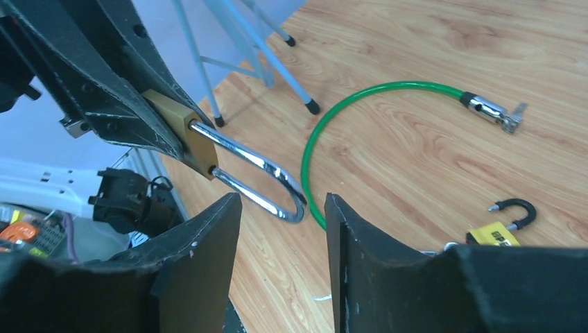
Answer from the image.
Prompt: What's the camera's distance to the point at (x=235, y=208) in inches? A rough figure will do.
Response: 5

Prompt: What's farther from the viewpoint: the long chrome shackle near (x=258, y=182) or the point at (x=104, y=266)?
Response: long chrome shackle near (x=258, y=182)

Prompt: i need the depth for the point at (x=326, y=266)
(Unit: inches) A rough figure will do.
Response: 15

